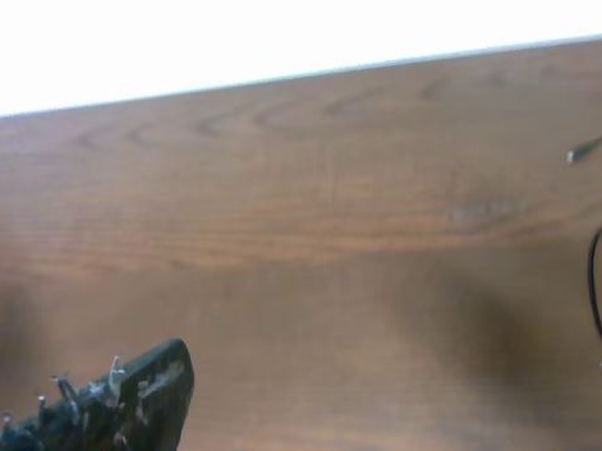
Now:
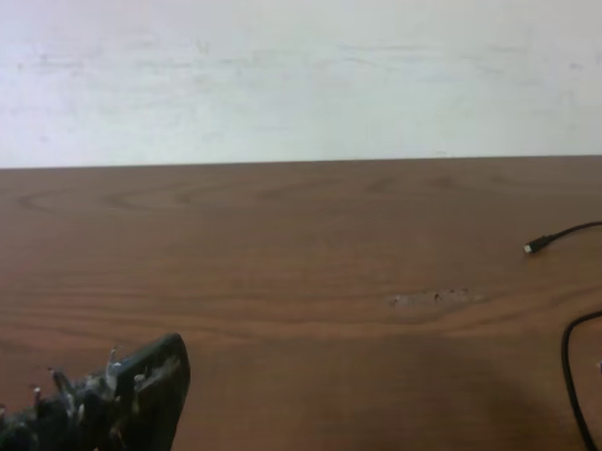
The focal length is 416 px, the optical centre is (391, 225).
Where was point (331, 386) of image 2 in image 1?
[407, 288]
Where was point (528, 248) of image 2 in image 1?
[571, 154]
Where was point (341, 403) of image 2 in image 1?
[416, 300]
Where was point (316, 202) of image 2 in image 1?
[374, 114]
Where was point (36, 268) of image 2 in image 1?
[166, 199]
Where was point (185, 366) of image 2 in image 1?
on the gripper
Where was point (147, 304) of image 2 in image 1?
[258, 226]
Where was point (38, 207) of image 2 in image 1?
[143, 138]
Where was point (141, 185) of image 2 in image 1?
[217, 108]
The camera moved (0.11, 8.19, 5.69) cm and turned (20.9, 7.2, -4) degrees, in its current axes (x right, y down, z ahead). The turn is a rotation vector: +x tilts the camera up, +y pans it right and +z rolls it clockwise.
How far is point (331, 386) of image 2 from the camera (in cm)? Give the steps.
Match in image 1: (407, 288)
Lens distortion: small
Corrected for the turn = (407, 288) rotated by (-20.9, -7.2, 4) degrees = (342, 460)
Disparity in y = 460 − 386 = 74 px
Pixels from centre = 460 − 225 = 235 px
Depth = (focal length × move down − pixels from centre × move ahead) / disparity = (416 × 8.19 − 235 × 5.69) / 74 = (3407.04 − 1337.15) / 74 = 2069.89 / 74 = 28.0 cm
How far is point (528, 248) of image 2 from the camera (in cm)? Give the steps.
Match in image 1: (571, 154)
Lens distortion: small
Corrected for the turn = (571, 154) rotated by (-20.9, -7.2, 4) degrees = (512, 318)
Disparity in y = 318 − 248 = 70 px
Pixels from centre = 318 − 225 = 93 px
Depth = (focal length × move down − pixels from centre × move ahead) / disparity = (416 × 8.19 − 93 × 5.69) / 70 = (3407.04 − 529.17) / 70 = 2877.87 / 70 = 41.1 cm
